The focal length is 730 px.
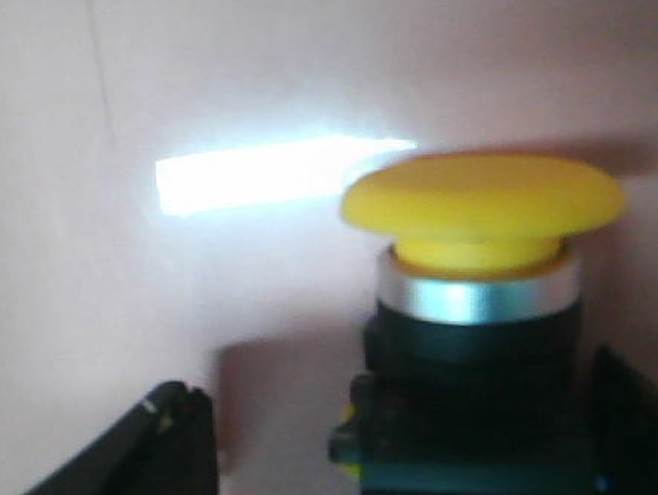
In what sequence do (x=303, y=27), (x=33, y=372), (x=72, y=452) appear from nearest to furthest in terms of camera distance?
(x=72, y=452) → (x=303, y=27) → (x=33, y=372)

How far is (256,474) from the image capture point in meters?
0.138

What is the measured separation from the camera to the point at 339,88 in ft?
0.402

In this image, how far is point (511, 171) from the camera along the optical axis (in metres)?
0.103

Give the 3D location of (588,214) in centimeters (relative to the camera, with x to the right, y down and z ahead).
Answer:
(3.4, -0.4, 9.5)

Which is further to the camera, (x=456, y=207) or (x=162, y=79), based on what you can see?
(x=162, y=79)

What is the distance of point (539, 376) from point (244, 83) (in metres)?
0.068

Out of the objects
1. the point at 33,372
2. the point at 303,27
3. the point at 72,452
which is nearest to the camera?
the point at 72,452

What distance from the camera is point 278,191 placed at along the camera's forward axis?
0.128 meters

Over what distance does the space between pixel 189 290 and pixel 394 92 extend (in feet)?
0.166

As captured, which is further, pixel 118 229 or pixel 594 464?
pixel 118 229

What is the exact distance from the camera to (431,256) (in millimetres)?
101

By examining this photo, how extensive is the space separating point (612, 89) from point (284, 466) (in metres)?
0.087

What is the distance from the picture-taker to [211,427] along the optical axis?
12.8cm

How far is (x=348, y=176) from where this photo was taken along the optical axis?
0.125 metres

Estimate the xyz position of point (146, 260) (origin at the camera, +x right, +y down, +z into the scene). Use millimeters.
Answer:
(-33, 2, 134)

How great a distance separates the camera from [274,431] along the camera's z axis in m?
0.136

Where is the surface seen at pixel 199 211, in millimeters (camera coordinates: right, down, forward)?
(-23, -6, 131)

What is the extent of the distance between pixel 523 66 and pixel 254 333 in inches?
2.58

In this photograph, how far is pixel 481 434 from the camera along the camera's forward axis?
0.325 feet

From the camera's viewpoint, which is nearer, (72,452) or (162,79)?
(72,452)

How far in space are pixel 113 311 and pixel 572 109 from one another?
0.088 metres

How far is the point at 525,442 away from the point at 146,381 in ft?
0.238
